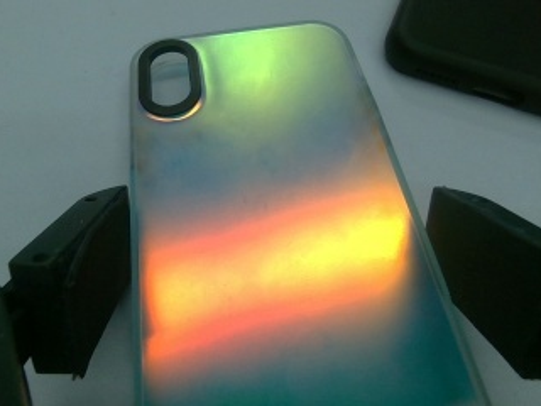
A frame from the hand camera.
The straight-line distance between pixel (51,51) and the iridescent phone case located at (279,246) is one hundred nineteen millimetres.
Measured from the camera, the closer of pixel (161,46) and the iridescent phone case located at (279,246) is the iridescent phone case located at (279,246).
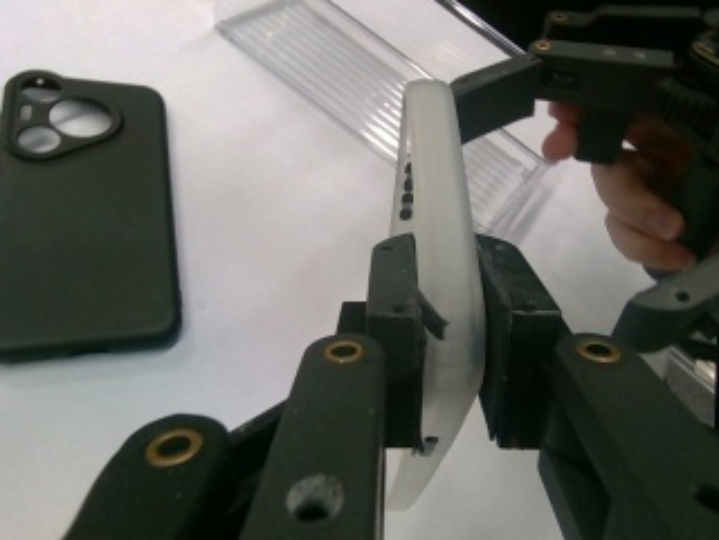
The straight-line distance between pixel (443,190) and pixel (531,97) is one hundred four millimetres.
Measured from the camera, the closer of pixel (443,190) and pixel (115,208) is pixel (443,190).
